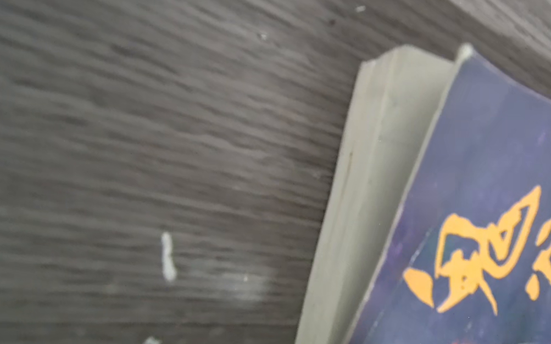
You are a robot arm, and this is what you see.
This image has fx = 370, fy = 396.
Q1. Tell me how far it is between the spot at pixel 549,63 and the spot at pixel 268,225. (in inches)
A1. Roughly 3.9 inches in a straight line.

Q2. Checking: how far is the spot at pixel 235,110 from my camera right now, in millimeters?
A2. Estimated at 75 millimeters.

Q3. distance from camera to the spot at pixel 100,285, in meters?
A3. About 0.072 meters from the camera.

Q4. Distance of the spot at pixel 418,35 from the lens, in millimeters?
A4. Its depth is about 87 millimeters.

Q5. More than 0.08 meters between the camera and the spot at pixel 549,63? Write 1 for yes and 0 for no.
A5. 1

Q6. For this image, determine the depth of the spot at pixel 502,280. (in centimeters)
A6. Depth: 9.0 centimeters.

